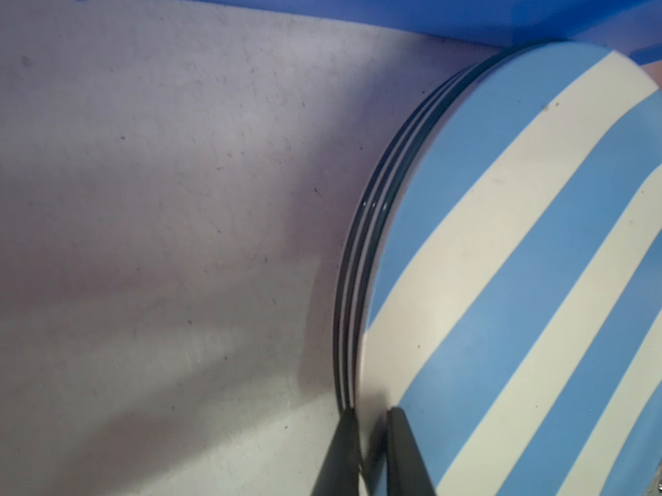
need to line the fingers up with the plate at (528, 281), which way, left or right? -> right
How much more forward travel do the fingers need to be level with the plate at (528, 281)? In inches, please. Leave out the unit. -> 1.6
